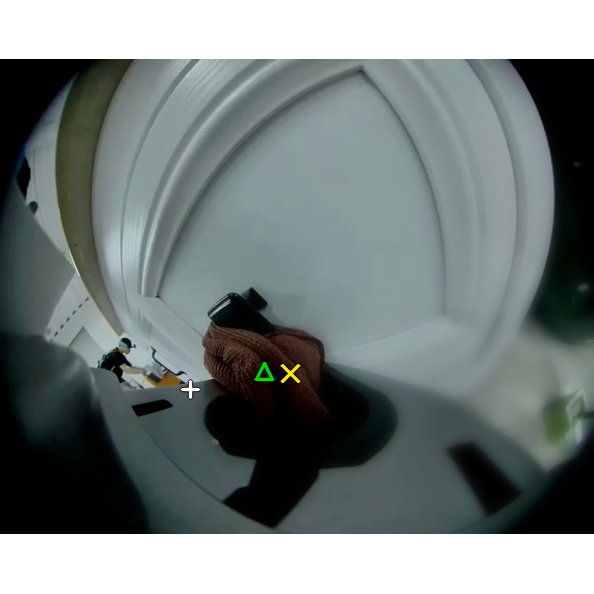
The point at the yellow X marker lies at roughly 5.5 cm from the camera.
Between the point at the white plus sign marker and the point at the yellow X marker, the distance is 4.2 cm.
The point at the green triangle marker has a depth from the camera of 5.4 cm.
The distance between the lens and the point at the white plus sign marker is 4.1 cm.
